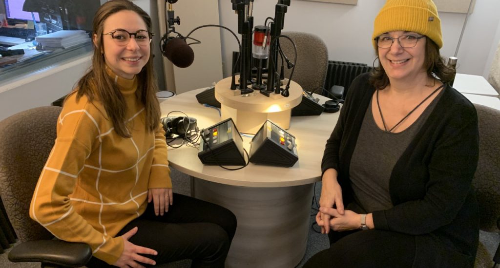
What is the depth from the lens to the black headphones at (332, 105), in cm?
192.5
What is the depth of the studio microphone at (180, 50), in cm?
143.6
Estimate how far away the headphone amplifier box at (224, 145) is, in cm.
137.3
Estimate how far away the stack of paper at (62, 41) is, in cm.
227.3
